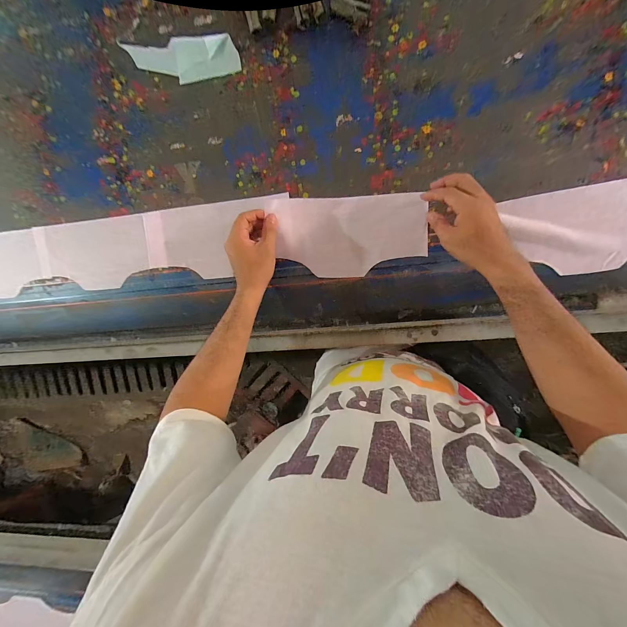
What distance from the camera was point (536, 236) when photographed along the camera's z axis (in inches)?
18.24

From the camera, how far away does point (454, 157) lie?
46.3 centimetres

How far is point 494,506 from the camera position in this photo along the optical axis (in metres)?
0.206

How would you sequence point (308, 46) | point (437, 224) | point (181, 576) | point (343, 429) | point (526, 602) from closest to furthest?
1. point (526, 602)
2. point (181, 576)
3. point (343, 429)
4. point (437, 224)
5. point (308, 46)

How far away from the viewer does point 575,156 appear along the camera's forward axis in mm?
443

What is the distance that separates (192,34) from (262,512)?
74.6cm

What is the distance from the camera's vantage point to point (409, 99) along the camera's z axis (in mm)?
469

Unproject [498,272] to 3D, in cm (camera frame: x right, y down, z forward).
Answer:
(24.9, -5.6, 37.9)

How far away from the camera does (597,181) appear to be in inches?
17.54

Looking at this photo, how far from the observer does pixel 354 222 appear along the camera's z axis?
1.613 ft

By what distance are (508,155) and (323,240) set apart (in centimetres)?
32.6

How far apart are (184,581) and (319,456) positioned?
12.0cm

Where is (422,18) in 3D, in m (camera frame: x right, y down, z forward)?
(0.176, -0.479, 0.457)

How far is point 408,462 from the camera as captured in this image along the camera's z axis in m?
0.247

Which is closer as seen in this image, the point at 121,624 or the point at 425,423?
the point at 121,624

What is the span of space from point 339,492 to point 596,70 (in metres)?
0.687

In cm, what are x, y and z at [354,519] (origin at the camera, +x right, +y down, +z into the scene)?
(2.8, 14.3, 19.5)

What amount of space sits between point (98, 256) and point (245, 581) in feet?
2.049

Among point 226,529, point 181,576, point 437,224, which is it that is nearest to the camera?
point 181,576

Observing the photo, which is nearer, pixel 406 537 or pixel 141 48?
pixel 406 537

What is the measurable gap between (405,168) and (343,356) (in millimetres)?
376

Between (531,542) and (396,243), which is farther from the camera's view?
(396,243)

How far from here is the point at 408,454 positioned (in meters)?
0.257
